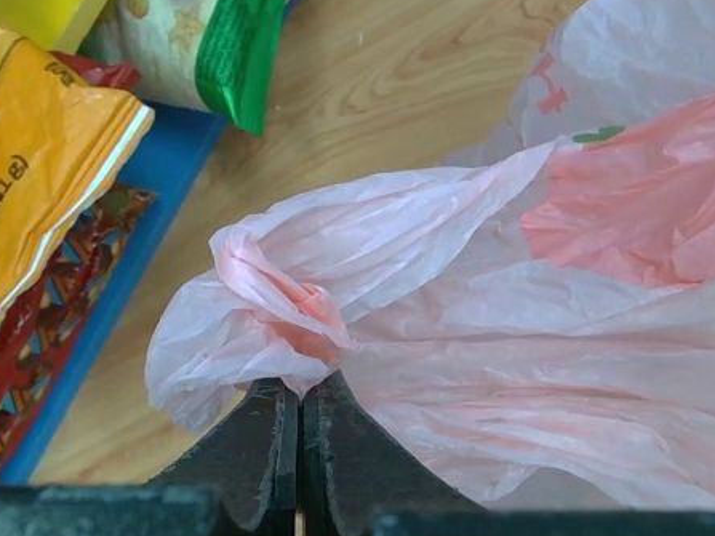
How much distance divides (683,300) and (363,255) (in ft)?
0.23

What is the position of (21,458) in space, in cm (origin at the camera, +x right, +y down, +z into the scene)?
(-18.9, 10.7, 37.4)

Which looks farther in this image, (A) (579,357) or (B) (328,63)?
(B) (328,63)

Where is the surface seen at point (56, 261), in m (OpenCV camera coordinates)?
(-0.148, -0.003, 0.329)

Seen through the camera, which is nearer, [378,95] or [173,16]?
[173,16]

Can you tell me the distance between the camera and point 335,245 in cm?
12.2

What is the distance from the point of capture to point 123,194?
1.270 ft

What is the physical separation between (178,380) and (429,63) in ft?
1.09

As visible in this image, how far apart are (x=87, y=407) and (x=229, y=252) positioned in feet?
1.06

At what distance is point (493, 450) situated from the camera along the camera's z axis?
0.444 feet

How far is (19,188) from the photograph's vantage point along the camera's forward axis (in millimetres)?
226

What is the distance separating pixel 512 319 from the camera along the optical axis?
14.4 cm

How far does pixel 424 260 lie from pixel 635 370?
0.175 ft

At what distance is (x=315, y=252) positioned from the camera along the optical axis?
0.396 feet

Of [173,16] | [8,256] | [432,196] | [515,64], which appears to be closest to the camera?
[432,196]

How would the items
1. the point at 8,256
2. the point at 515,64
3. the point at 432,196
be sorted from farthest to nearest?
the point at 515,64, the point at 8,256, the point at 432,196

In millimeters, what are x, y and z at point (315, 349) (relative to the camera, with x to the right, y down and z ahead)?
(-7, 13, 112)

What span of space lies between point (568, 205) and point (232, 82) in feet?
0.70

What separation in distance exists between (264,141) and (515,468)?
31.2cm

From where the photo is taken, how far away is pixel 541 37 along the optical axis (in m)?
0.39

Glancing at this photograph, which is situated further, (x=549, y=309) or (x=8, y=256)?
(x=8, y=256)

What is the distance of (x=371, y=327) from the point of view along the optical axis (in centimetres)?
14.0

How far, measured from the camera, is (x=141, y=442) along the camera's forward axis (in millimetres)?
378
